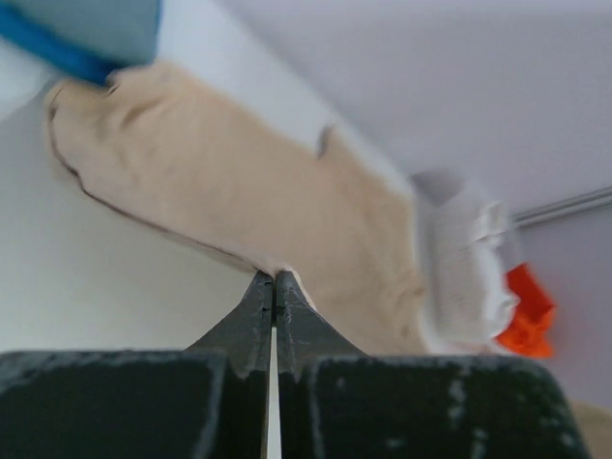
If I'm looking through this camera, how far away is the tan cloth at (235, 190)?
~52.5 cm
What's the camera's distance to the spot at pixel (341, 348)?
~8.2 cm
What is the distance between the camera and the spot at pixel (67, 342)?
~33.0 cm
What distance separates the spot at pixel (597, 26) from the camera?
~60.6 cm
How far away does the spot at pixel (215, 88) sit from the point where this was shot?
~55.4 cm
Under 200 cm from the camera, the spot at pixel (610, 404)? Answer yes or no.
yes
